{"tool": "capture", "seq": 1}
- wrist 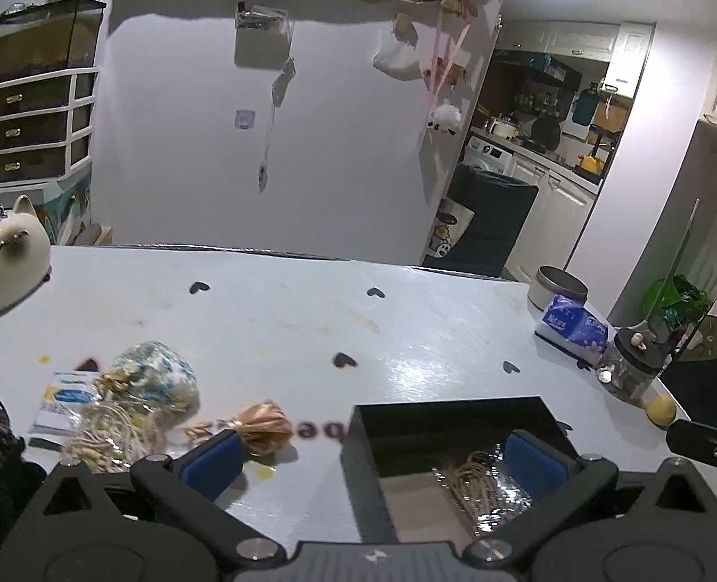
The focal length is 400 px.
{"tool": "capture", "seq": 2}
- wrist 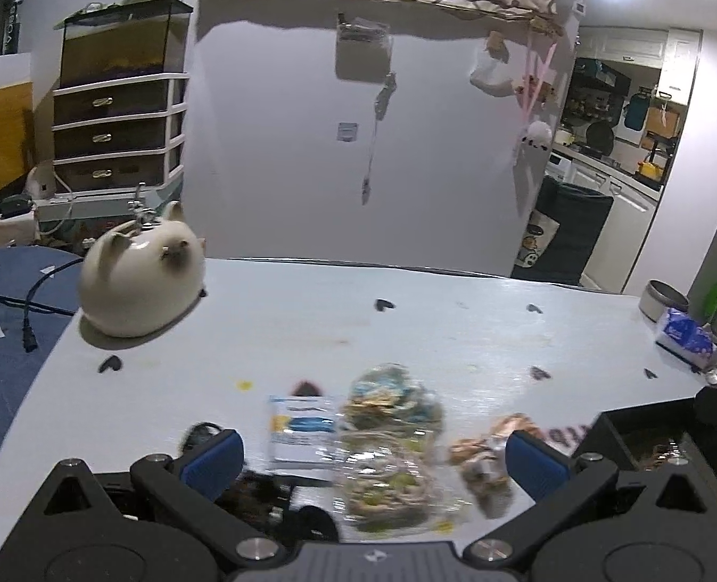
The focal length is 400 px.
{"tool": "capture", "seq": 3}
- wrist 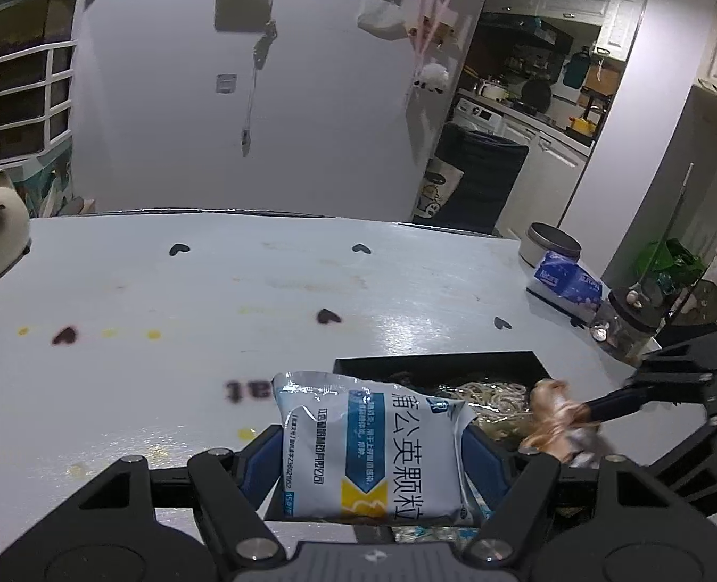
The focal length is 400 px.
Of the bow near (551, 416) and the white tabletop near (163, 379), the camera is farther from the white tabletop.
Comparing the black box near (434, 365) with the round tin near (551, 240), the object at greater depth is the round tin.
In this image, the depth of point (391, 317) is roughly 46.3 cm.
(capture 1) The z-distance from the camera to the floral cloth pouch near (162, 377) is 31.3 cm.
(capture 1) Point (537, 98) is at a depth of 285.1 cm.
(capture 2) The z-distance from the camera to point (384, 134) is 110.1 cm.
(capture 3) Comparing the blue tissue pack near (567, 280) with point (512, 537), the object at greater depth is the blue tissue pack near (567, 280).
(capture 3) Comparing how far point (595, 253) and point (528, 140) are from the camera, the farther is point (528, 140).
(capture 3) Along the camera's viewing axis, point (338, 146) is 116.4 cm out.
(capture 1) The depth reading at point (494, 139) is 276.2 cm.
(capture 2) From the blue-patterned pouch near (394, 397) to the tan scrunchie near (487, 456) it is 9.5 cm.
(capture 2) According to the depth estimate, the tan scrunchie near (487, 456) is 29.8 cm from the camera.
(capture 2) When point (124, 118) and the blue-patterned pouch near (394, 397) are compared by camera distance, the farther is point (124, 118).
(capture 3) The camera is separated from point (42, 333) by 31.8 cm.
